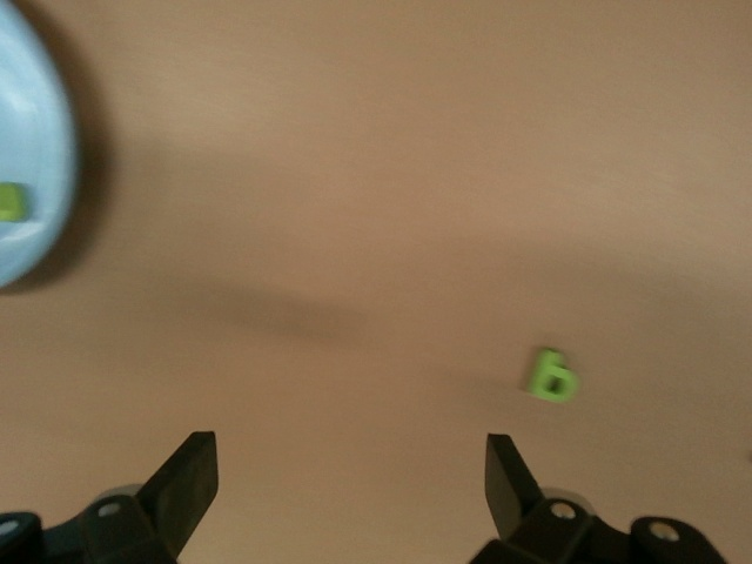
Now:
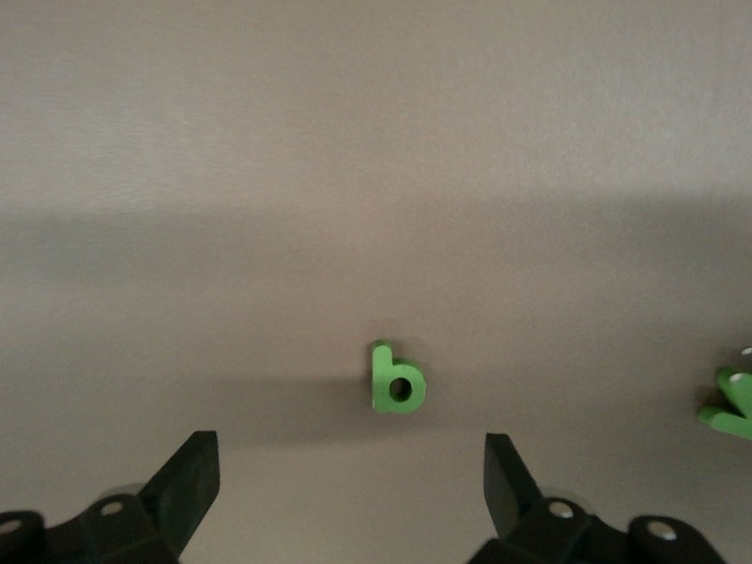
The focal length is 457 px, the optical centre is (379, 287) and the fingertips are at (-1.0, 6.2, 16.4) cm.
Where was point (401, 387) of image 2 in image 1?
[553, 383]
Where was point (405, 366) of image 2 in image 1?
[566, 369]
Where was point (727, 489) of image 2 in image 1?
out of view
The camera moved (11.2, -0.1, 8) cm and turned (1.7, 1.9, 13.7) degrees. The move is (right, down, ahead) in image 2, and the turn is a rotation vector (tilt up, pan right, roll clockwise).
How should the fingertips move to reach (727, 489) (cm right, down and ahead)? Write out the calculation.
Match in image 1: out of view, so can't triangulate
Depth ≈ 22.6 cm
Right of the camera ≈ 17.4 cm
Down from the camera ≈ 10.1 cm
Offset = (right, down, depth) − fingertips = (17.4, 10.1, 22.6) − (-1.0, 6.2, 16.4) = (18.4, 3.9, 6.2) cm
Would the fingertips close on that exact spot? no
